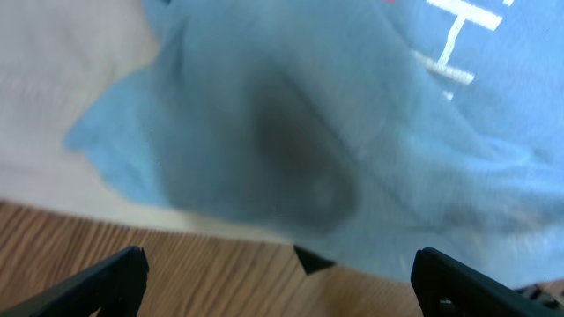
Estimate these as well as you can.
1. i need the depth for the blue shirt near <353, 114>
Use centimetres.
I'd estimate 15.6 cm.
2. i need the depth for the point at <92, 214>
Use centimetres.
I'd estimate 18.2 cm.
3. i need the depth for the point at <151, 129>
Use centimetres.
I'd estimate 16.4 cm.
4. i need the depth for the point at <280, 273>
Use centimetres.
I'd estimate 21.2 cm.
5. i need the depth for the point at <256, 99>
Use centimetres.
I'd estimate 15.8 cm.
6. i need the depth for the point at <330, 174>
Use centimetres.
I'd estimate 17.7 cm.
